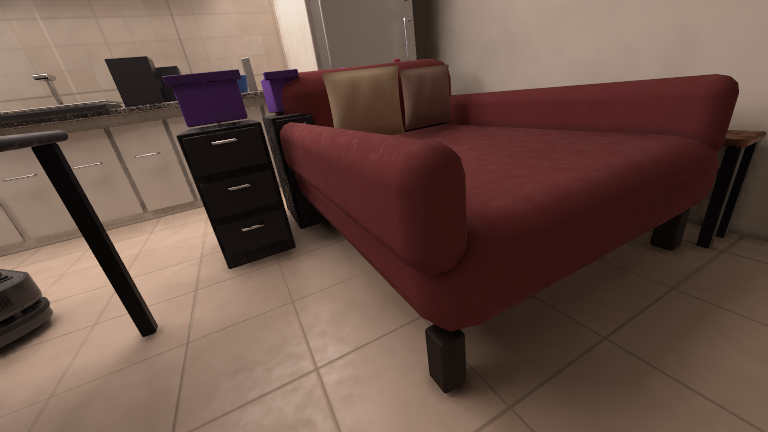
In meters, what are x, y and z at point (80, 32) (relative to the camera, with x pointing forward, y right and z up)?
(2.445, -2.497, 1.510)

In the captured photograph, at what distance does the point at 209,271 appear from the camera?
1.626 metres

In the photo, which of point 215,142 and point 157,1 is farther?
point 157,1

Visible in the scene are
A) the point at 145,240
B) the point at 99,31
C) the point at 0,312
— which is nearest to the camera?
the point at 0,312

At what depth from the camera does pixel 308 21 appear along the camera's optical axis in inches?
87.54

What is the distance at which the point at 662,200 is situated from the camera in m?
0.923

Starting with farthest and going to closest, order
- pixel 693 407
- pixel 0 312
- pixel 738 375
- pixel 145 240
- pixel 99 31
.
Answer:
pixel 99 31
pixel 145 240
pixel 0 312
pixel 738 375
pixel 693 407

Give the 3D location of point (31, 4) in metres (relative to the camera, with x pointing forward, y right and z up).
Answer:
(2.287, -2.714, 1.628)

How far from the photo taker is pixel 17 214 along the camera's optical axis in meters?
2.232

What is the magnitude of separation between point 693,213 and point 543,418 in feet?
4.519

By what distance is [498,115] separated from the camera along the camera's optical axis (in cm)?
180.9

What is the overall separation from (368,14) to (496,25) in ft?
3.020

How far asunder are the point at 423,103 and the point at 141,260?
2.043 metres

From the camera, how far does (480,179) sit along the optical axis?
945mm

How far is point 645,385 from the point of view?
76.2 cm

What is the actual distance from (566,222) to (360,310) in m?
0.781

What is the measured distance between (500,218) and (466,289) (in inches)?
7.57

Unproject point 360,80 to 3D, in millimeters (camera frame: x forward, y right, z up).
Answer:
(1593, -126, 727)

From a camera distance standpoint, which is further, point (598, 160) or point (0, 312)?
point (0, 312)

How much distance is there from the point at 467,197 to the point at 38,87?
359.4 cm

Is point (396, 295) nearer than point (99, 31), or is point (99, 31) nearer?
point (396, 295)

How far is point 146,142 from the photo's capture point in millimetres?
2452

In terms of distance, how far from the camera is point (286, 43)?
2.975m
